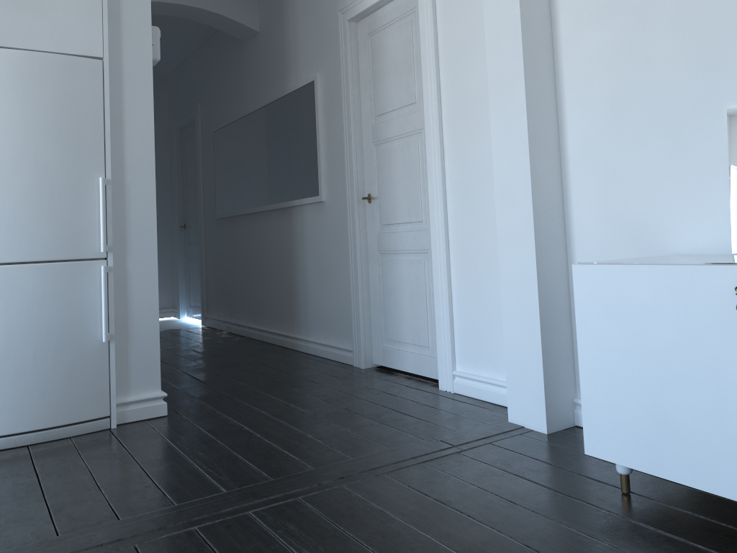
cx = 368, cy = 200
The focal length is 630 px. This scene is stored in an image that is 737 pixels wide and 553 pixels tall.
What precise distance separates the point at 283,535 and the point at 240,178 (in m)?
4.46

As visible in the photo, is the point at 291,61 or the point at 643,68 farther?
the point at 291,61

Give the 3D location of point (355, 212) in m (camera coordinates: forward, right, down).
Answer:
(4.25, -0.08, 0.08)

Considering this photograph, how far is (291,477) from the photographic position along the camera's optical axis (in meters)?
2.29

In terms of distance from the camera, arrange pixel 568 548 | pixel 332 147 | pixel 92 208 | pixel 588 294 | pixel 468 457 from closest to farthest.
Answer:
pixel 568 548
pixel 588 294
pixel 468 457
pixel 92 208
pixel 332 147

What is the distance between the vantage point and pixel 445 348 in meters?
3.46

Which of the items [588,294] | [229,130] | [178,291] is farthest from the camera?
[178,291]

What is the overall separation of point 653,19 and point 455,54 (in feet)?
3.83

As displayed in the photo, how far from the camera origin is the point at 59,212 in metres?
2.97

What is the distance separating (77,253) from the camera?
3.01 metres

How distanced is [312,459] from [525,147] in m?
1.55

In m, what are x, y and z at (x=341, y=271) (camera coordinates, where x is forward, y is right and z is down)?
(4.47, -0.19, 0.50)

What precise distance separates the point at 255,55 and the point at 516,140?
11.7 ft

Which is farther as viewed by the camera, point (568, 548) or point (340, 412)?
point (340, 412)

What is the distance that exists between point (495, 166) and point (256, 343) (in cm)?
336

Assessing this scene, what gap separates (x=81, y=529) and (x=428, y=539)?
41.9 inches

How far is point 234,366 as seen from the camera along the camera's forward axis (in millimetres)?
4476

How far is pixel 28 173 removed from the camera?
9.57 feet

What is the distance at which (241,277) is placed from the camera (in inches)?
239

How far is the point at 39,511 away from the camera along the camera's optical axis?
2.10 meters

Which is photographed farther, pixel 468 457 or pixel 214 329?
pixel 214 329

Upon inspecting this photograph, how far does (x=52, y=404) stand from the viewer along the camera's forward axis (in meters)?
2.89

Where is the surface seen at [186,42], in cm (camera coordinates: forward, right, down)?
(694, -199, -173)
